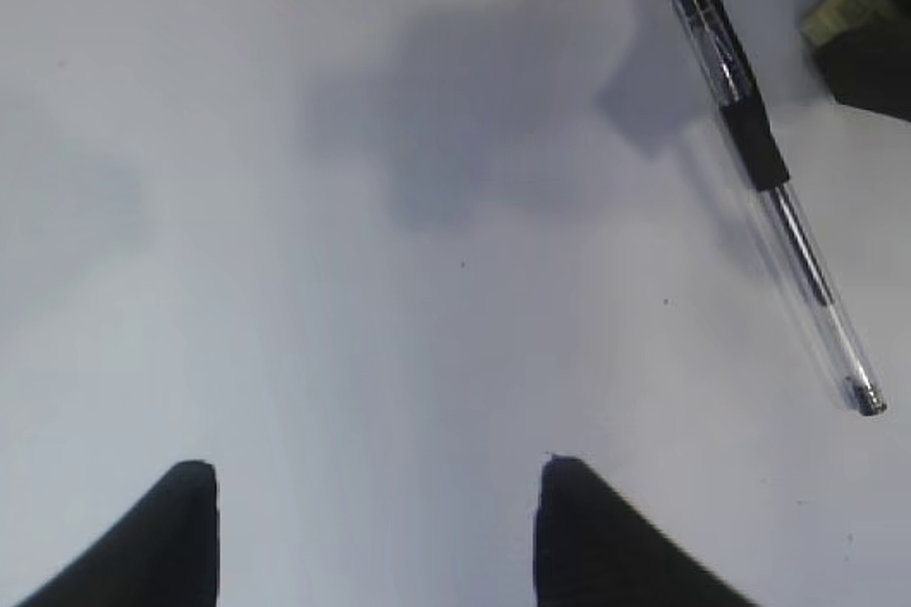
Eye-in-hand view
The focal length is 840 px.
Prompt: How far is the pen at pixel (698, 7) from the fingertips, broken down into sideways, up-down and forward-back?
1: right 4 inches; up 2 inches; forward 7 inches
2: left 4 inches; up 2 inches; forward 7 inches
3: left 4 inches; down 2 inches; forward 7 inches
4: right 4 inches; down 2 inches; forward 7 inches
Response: 1

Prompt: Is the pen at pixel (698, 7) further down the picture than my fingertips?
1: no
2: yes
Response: 1

